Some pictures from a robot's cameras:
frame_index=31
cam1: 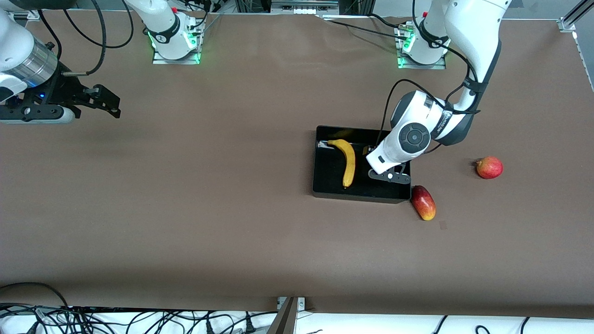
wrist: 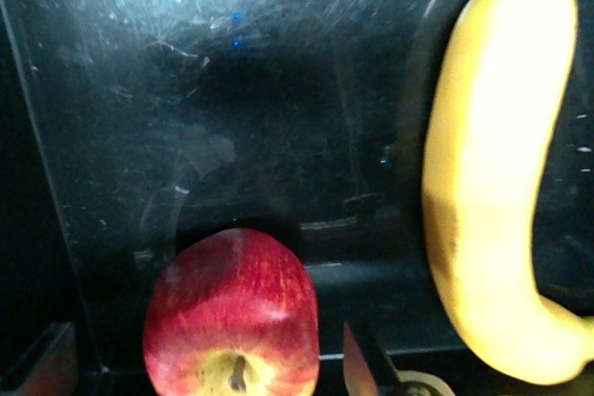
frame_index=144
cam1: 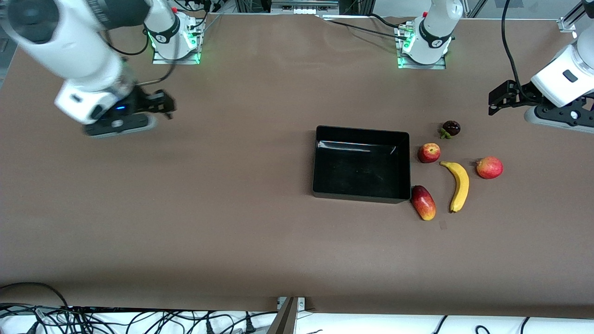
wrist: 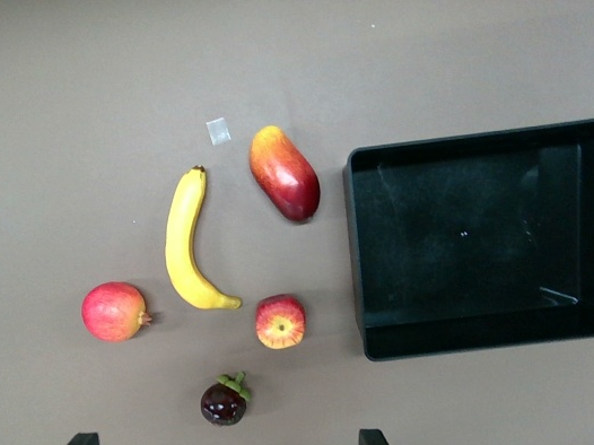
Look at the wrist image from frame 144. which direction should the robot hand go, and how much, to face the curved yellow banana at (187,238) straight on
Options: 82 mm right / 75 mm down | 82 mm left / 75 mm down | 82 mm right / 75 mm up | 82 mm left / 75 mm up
82 mm left / 75 mm up

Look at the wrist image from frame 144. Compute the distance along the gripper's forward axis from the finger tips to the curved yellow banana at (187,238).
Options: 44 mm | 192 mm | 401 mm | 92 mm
401 mm

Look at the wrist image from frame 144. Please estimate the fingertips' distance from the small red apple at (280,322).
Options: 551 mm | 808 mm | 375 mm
375 mm

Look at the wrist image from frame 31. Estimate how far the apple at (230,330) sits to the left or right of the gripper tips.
7 mm right.

